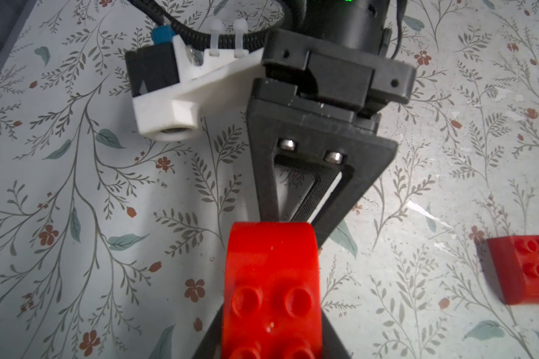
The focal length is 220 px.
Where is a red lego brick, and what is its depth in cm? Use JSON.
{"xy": [272, 328], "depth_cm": 6.8}
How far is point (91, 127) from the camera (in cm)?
21.1
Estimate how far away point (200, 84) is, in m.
0.116
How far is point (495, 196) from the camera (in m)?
0.191
